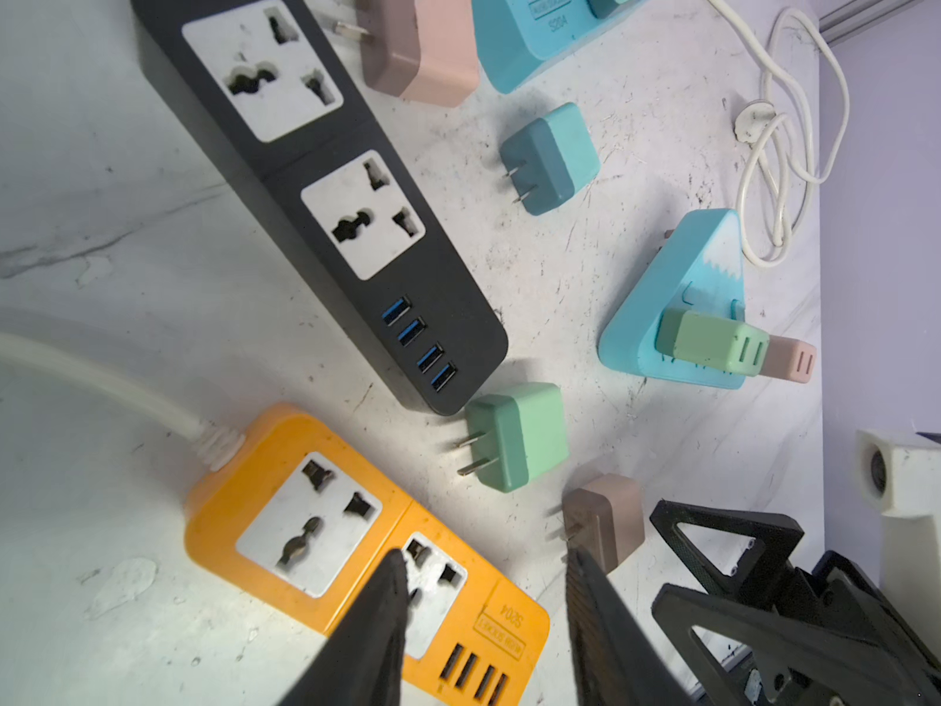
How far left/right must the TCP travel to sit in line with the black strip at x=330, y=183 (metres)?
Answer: 0.055 to the left
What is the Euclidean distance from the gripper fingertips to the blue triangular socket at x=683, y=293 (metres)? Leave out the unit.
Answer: 0.218
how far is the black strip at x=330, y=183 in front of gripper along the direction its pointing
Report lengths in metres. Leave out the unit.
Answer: 0.087
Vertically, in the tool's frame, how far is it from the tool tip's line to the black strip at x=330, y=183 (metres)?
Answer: 0.074 up
